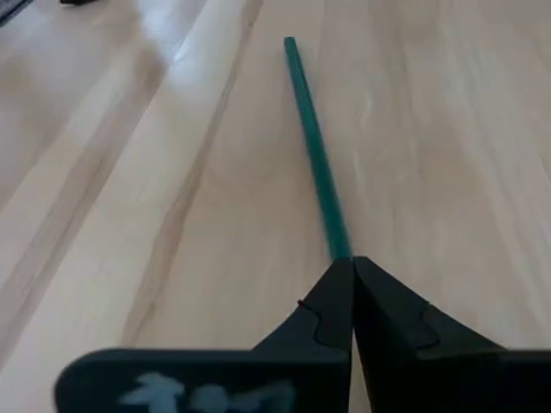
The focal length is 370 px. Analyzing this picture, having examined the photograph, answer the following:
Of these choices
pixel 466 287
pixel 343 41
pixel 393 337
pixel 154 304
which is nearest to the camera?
pixel 393 337

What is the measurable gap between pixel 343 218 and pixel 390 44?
12.5 cm

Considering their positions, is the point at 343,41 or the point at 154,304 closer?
the point at 154,304

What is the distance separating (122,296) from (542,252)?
143 mm

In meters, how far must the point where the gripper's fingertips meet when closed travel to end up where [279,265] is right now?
0.030

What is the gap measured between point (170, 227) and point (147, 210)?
0.016 meters

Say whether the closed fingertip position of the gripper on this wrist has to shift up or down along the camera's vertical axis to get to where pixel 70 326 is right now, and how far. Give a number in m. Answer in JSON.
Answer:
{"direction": "down", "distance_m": 0.022}

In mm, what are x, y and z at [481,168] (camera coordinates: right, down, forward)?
(80, -15, 136)

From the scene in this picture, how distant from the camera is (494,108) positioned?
15.5cm

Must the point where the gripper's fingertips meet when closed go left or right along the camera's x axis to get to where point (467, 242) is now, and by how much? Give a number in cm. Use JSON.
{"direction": "right", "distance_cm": 4.3}

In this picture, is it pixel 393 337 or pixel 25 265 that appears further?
pixel 25 265

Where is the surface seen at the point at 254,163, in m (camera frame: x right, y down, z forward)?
(-0.009, -0.019, 0.166)

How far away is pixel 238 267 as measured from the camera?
13.3 centimetres

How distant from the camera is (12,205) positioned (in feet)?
0.597

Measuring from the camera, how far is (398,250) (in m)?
0.123

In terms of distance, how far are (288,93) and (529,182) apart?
120 millimetres

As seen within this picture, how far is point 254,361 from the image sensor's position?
0.035 metres

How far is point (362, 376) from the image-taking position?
101mm

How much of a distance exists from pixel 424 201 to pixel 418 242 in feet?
0.061

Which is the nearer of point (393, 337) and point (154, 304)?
point (393, 337)

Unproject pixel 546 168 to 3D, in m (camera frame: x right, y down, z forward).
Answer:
(0.103, -0.015, 0.130)

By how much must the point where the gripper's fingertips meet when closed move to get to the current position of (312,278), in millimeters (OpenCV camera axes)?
(-9, 5, 16)

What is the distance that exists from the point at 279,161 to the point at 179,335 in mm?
80

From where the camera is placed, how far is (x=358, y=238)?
0.424ft

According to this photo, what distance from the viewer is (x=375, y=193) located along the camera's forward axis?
0.140 metres

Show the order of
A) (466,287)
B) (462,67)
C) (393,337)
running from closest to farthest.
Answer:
(393,337) < (466,287) < (462,67)

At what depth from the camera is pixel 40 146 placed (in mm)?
209
